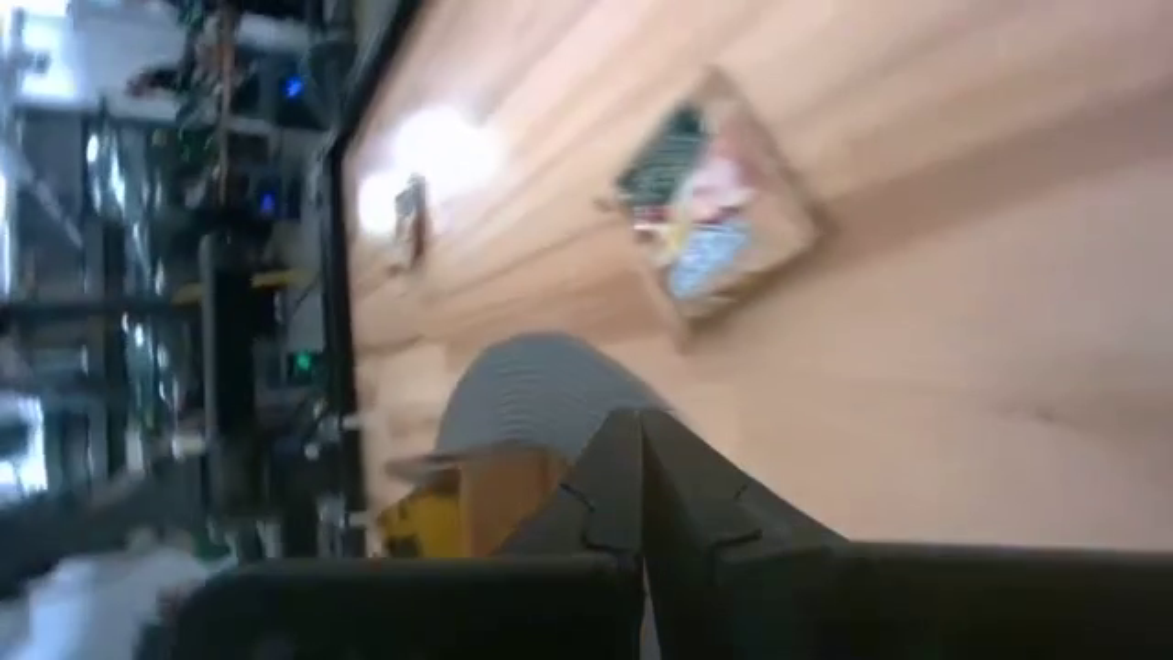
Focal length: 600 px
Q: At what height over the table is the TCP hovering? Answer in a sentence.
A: To bring its tips level with the table, the hand must descend 0.076m.
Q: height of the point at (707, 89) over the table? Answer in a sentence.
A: Measured up from the table, the point at (707, 89) is at 0.000m.
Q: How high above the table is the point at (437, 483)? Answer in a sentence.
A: Measured up from the table, the point at (437, 483) is at 0.062m.
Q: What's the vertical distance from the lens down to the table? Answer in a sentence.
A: The camera is 0.142m above the table.
